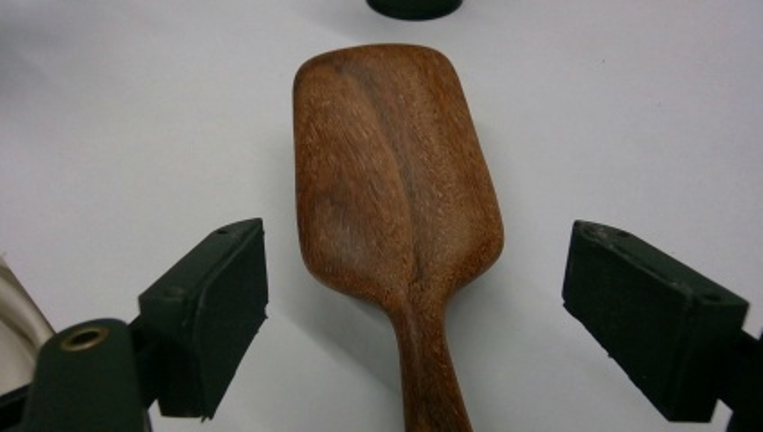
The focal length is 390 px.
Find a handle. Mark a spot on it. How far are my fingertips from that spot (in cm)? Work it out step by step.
Where the fingertips would meet: pixel (411, 238), depth ≈ 11.2 cm
Handle: pixel (432, 402), depth ≈ 12.1 cm
Forward = object depth − fingertip depth = 12.1 − 11.2 = 0.9 cm
Right of the fingertips ≈ 0.7 cm
Down from the fingertips ≈ 5.2 cm
Total distance = √(forward² + right² + down²) = √(0.9² + 0.7² + 5.2²) = 5.3 cm
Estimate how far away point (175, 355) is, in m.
0.06
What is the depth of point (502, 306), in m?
0.17
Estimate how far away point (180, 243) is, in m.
0.19
